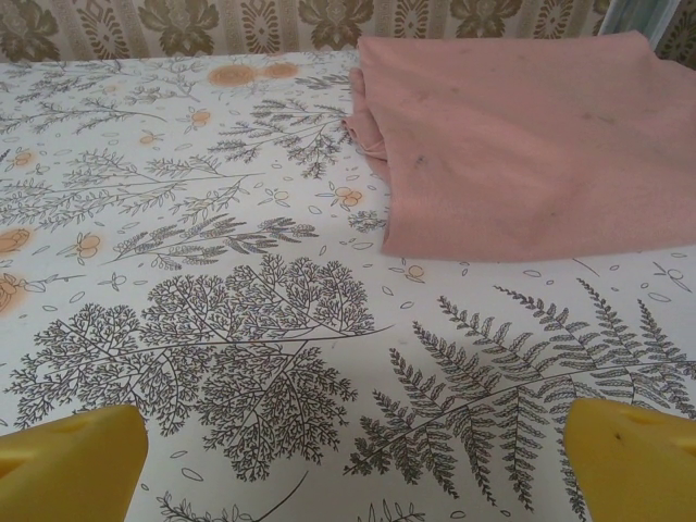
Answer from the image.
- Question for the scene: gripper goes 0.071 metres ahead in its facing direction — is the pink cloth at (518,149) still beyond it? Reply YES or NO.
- YES.
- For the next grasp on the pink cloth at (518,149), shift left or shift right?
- Right.
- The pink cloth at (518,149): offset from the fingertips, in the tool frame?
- Right: 0.095 metres, up: 0.027 metres, forward: 0.175 metres.
